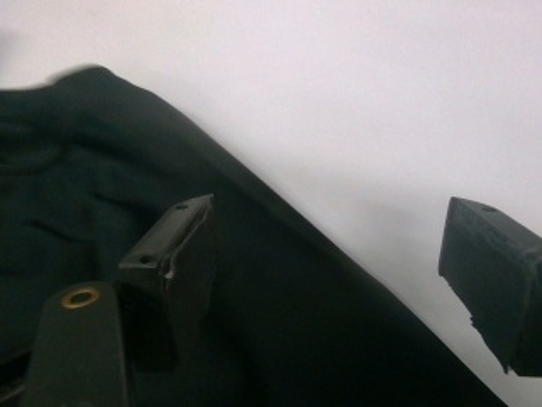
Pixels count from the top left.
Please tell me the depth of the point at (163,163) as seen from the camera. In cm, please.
16.8 centimetres
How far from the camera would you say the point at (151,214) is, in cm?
16.2 centimetres
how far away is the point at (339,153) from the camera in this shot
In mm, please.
164 millimetres
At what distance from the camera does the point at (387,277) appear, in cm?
13.7 centimetres
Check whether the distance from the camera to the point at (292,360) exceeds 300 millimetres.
No
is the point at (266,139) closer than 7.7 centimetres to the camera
No
